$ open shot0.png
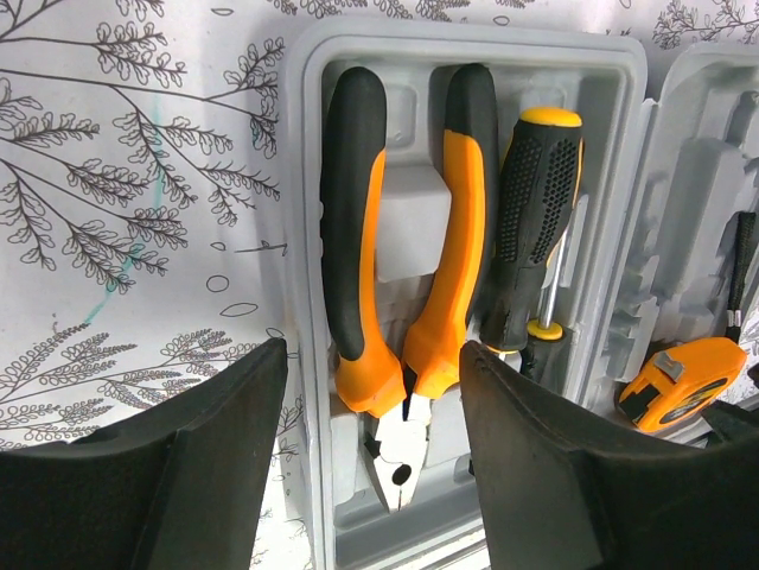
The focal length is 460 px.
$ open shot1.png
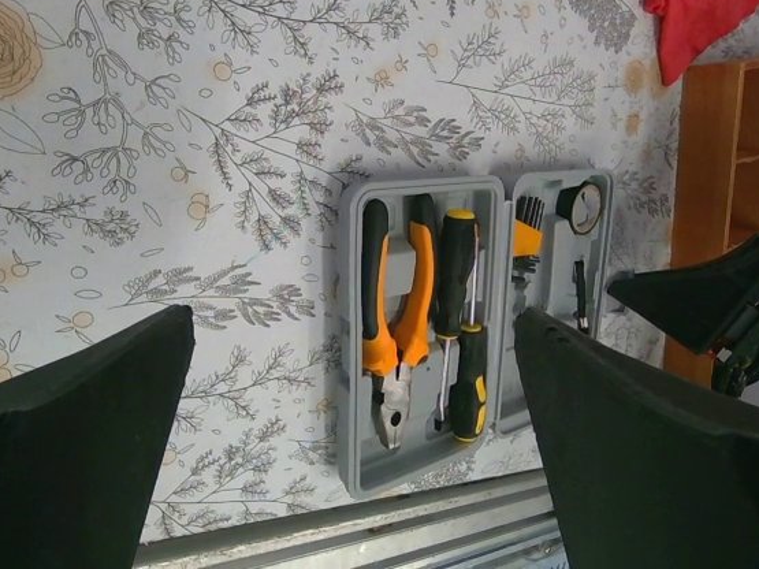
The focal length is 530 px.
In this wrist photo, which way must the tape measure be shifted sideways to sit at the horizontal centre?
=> left
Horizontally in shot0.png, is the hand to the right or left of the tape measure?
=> left
